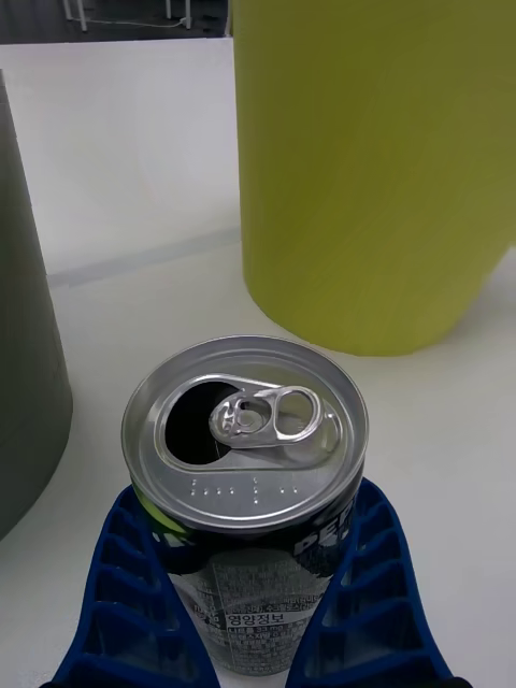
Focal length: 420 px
- So how far away from us is the spot at 197,101 in this picture?
- The camera is 55.3 cm from the spot at 197,101.
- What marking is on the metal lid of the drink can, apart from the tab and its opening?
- There is a row of small raised dots that looks like braille.
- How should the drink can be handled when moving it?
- Keep it upright and grip it gently, since it may still hold liquid and its thin sides can dent.
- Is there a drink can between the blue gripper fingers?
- Yes, there is.
- Is the spot at 104,30 or is the spot at 182,143 the farther one from the camera?
- The spot at 104,30 is the farther one.
- What's the depth to the can @ 247,452?
- Its depth is about 9.6 cm.
